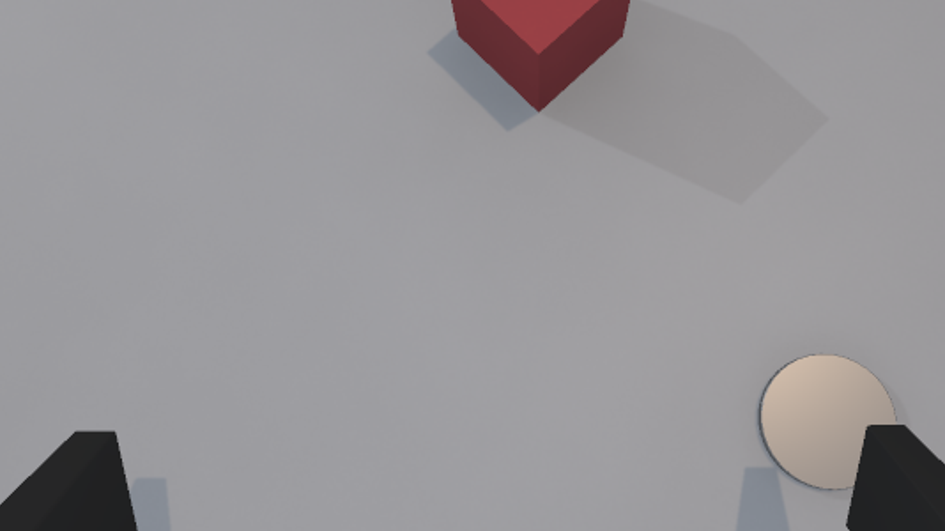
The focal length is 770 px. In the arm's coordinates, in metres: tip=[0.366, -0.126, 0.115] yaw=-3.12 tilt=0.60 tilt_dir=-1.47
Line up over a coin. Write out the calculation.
Coin: pixel (822, 418)
Going straight down, the gripper lands at: (506, 472)
Gap right in the image ≈ 0.056 m
Gap up in the image ≈ 0.009 m
Image right, in the arm's axes = (cos(yaw), sin(yaw)) = (cos(-3.12), sin(-3.12)) = (-1.000, -0.022)
Image up, in the arm's axes = (-sin(yaw), cos(yaw)) = (0.022, -1.000)
Move = gap right × image right + gap up × image up = 0.056 × (-1.000, -0.022) + 0.009 × (0.022, -1.000) = (-0.056, -0.010) m
New position = tip + move = (0.366, -0.126) + (-0.056, -0.010) = (0.310, -0.136) m
Distance to move = √((-0.056)² + (-0.010)²) = 0.057 m
Lined up to begin with (within 0.02 m)? 0.057 ≥ 0.02, so no
